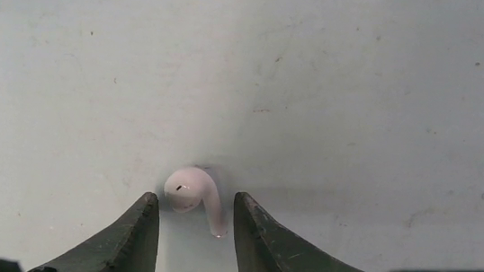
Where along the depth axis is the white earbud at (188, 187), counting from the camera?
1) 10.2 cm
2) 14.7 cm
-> 2) 14.7 cm
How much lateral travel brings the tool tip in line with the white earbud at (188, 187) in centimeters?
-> left: 0.2 cm
